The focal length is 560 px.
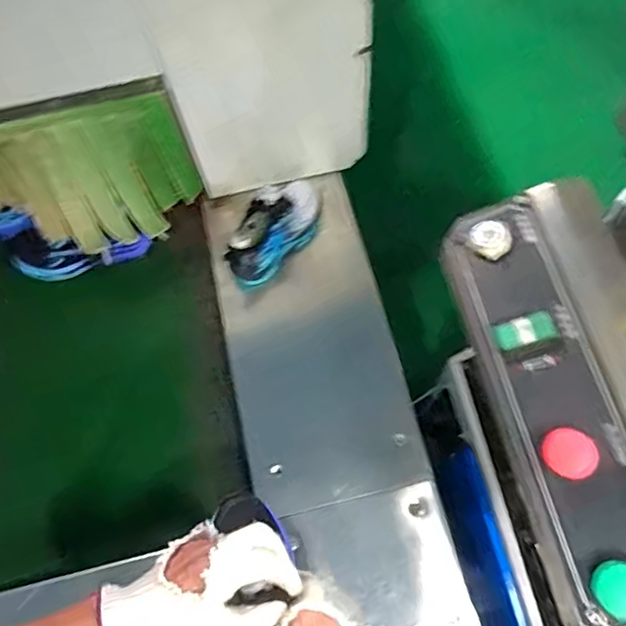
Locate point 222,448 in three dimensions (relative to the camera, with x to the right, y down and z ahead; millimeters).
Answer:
(-133, 202, 832)

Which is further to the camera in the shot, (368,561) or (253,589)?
(368,561)

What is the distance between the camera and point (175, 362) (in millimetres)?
928

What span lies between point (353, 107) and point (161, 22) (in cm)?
29.3

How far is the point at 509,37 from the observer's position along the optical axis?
2.10 metres

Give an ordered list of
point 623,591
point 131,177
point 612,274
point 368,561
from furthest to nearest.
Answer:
1. point 131,177
2. point 368,561
3. point 612,274
4. point 623,591

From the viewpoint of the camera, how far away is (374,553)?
2.310 feet

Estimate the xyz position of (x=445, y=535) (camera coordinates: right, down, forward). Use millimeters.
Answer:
(171, 285, 709)

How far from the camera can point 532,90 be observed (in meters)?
2.05

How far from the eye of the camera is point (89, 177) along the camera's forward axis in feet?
2.58

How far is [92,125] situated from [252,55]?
238 mm

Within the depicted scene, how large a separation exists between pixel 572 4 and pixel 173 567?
7.044ft

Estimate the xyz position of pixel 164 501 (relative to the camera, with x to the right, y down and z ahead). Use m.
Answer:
(-0.222, 0.283, 0.842)

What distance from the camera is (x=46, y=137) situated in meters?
0.75

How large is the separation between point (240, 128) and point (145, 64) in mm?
169

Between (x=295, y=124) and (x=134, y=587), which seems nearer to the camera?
(x=134, y=587)

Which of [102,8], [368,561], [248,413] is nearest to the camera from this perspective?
[102,8]

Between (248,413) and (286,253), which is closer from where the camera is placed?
(248,413)

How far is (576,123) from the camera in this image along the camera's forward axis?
6.623 ft

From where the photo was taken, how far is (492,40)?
2.15m

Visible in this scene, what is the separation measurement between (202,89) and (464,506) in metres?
0.87

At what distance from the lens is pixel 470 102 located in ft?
7.34

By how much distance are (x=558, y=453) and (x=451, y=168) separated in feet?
6.44
